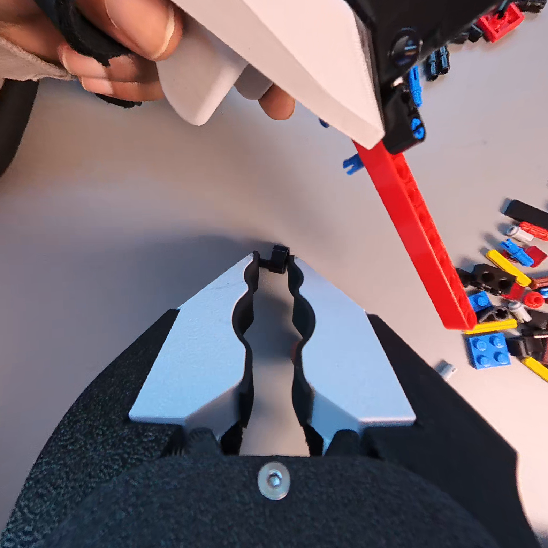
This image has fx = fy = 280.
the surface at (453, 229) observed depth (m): 0.147
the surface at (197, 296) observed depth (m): 0.103
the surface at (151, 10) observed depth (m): 0.072
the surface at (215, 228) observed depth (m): 0.164
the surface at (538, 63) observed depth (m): 0.146
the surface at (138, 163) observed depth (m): 0.173
